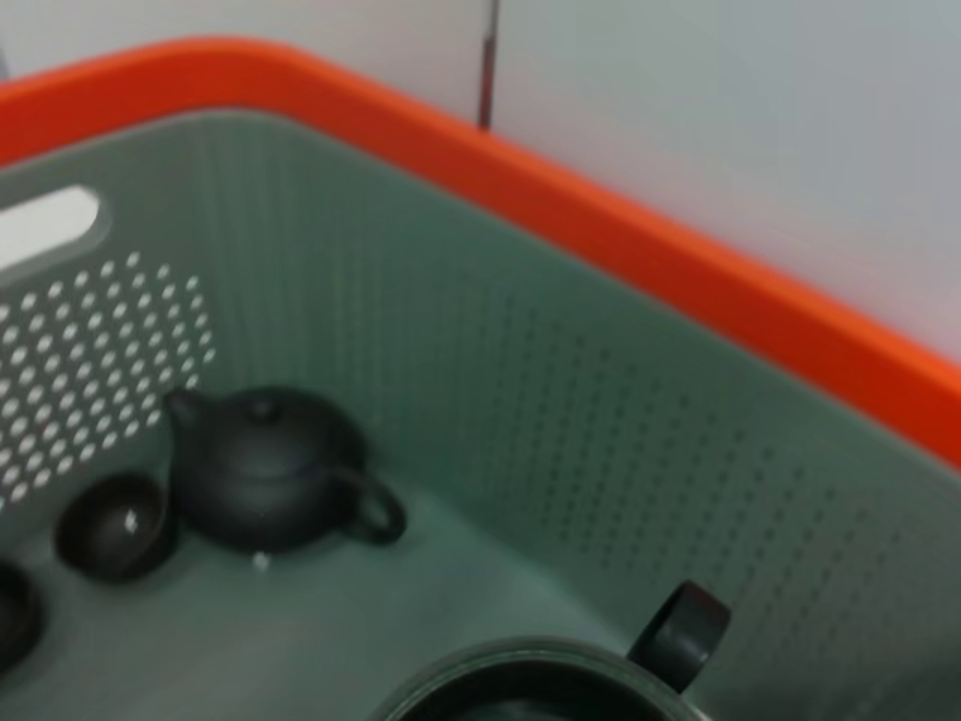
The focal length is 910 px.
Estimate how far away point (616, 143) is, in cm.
29.4
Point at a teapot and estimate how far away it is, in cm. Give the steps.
Location: (268, 476)
Endpoints: (170, 471), (363, 468)
Apparent size = √((363 − 170)² + (471 − 468)²) = 193 px
Real size ≈ 7.9 cm
Depth = focal length × real size / apparent size = 910 × 7.9 / 193 = 37.2 cm
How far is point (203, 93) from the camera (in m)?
0.34
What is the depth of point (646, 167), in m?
0.29
